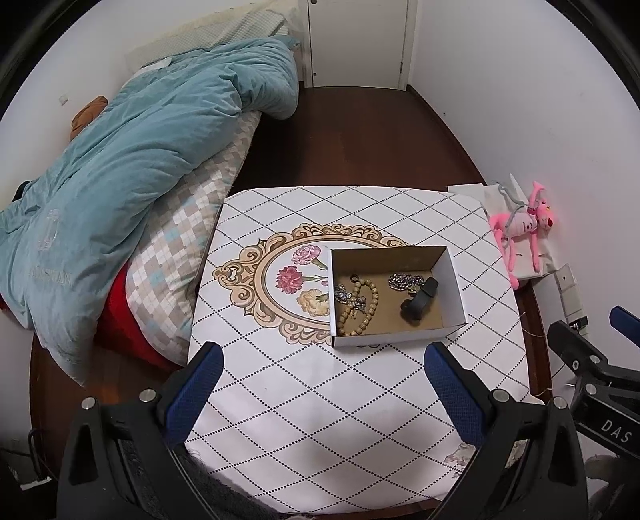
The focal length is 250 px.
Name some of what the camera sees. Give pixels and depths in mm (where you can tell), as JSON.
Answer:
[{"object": "white cardboard box", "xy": [454, 280], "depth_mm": 305}, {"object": "silver chain", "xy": [402, 281]}, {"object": "patterned table", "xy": [320, 400], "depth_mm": 301}, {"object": "pink plush toy", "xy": [520, 232], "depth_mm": 667}, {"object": "wooden bead bracelet", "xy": [366, 308]}, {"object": "black band", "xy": [418, 306]}]

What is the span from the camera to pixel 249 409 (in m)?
0.295

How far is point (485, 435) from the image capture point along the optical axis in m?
0.054

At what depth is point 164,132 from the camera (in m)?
0.356

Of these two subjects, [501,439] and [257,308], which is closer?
[501,439]

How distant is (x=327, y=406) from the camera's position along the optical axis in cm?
29.7

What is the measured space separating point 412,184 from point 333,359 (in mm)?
1041

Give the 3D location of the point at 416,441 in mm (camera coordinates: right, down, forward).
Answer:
(132, 237, 265)

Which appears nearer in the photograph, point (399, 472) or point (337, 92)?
point (399, 472)

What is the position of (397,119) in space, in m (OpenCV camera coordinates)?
(0.525, -1.065, 1.418)

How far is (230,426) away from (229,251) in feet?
0.958

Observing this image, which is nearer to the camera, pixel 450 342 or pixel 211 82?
pixel 450 342

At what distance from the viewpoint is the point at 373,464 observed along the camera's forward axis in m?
0.254

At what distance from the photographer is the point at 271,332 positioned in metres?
0.348

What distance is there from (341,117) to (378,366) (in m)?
1.616

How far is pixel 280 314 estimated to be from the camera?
1.186 feet

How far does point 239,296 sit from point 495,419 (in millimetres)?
374

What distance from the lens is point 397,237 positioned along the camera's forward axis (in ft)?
1.377
